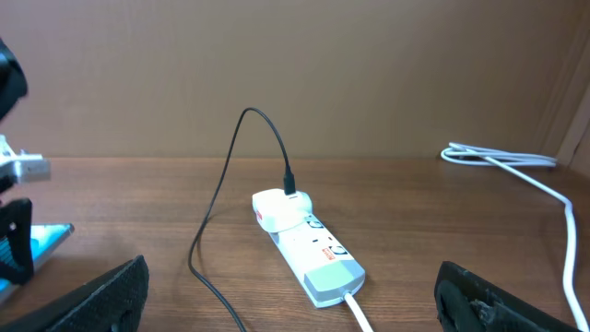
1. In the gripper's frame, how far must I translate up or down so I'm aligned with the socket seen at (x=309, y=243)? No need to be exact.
Shift 16 cm down.
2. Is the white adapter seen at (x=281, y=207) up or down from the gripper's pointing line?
You'd move down.
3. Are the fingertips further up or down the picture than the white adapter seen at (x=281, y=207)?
The fingertips are further down in the picture.
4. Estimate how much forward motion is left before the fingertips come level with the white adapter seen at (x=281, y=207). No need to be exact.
Still 24 cm.
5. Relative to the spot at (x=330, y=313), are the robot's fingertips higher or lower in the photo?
The robot's fingertips are higher in the photo.
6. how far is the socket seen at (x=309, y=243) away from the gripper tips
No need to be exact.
It's 27 cm.
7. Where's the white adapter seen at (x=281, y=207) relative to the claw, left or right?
Left, that's it.
